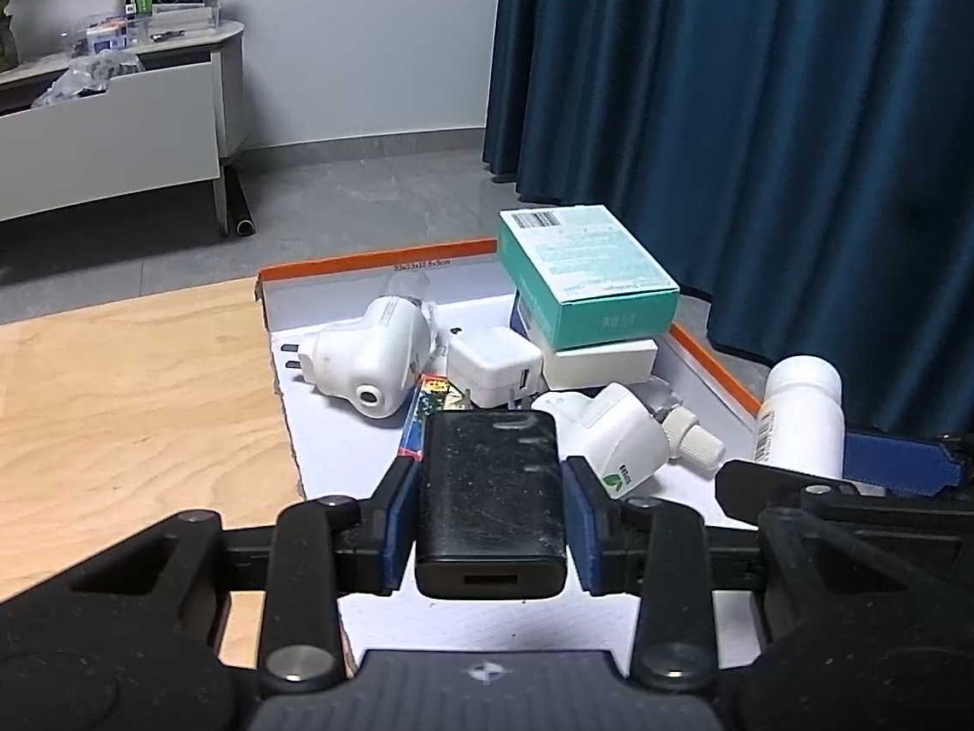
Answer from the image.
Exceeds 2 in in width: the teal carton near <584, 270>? Yes
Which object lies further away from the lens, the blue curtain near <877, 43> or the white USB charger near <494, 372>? The blue curtain
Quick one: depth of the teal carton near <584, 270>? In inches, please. About 13.0 in
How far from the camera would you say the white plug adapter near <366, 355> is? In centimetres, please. About 32.6 cm
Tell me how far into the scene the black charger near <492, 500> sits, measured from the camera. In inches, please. About 5.5 in
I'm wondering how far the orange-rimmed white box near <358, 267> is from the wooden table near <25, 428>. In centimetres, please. About 23.8 cm
